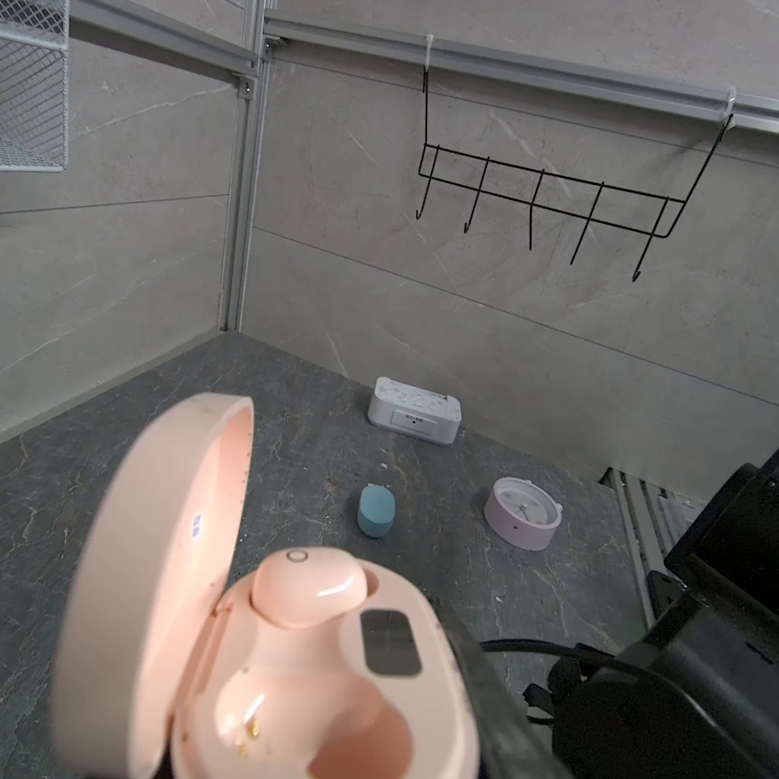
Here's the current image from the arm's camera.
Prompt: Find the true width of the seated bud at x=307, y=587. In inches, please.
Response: The seated bud at x=307, y=587: about 0.5 inches.

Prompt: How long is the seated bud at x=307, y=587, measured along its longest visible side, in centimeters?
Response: around 2.1 centimeters

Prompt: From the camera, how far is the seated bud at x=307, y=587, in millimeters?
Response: It's roughly 78 millimeters from the lens.

